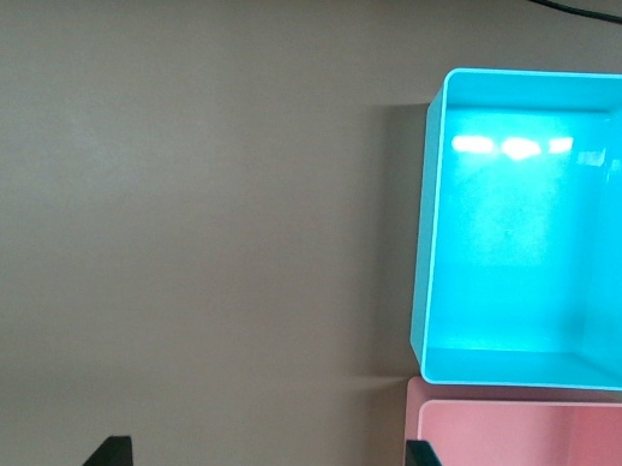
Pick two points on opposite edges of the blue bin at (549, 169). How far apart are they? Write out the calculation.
Physical size ~ 32.4 cm
Opposite edges: (535, 384), (558, 73)
Size in the image = sqrt((558 - 535)**2 + (384 - 73)**2) = 312 px
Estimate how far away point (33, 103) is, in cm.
55.0
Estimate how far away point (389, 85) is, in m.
0.55
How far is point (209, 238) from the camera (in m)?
0.57
